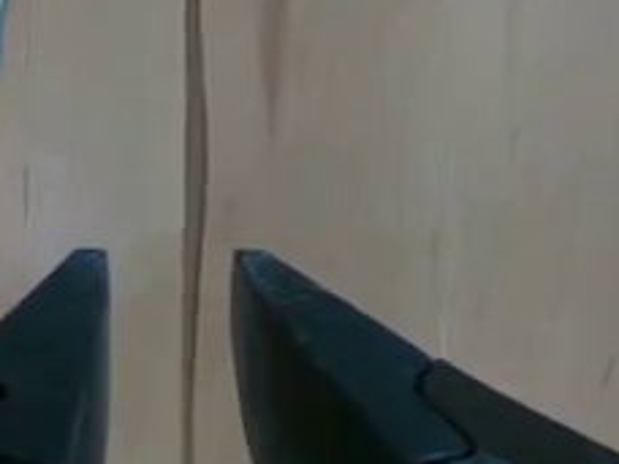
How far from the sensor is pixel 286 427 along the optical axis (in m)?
0.090

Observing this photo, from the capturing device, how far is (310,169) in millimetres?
147

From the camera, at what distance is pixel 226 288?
0.476 feet

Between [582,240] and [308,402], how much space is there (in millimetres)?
81

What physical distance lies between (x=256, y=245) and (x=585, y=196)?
0.170ft

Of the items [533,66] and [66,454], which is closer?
[66,454]

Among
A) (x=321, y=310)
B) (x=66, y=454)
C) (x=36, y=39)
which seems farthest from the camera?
(x=36, y=39)

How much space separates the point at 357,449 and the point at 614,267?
0.089 metres

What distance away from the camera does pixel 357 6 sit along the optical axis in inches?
5.85

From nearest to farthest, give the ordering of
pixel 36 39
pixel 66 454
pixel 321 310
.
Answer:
pixel 66 454, pixel 321 310, pixel 36 39

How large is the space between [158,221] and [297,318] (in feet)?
0.199

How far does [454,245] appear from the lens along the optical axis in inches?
5.89

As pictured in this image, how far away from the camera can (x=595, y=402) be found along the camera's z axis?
0.498 ft

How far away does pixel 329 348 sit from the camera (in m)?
0.083

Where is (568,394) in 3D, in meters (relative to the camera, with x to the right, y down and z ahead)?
(0.038, 0.024, 0.151)

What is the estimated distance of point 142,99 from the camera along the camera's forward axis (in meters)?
0.144

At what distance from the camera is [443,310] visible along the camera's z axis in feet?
0.490

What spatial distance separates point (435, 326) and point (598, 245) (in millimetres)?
28

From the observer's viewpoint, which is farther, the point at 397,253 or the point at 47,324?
the point at 397,253

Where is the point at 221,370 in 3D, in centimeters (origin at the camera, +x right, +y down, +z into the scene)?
(-1.5, 2.2, 14.5)

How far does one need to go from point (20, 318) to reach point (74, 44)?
7.4 cm

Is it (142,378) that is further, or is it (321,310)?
(142,378)

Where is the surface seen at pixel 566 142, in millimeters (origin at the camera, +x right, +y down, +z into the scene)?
(39, -15, 152)
